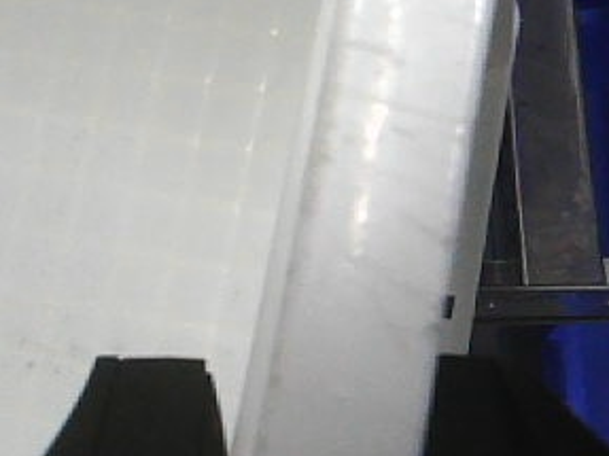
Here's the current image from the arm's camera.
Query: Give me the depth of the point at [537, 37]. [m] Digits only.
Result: 0.514
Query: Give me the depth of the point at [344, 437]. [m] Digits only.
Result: 0.089
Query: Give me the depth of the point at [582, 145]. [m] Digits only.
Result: 0.492
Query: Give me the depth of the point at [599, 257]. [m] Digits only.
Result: 0.483
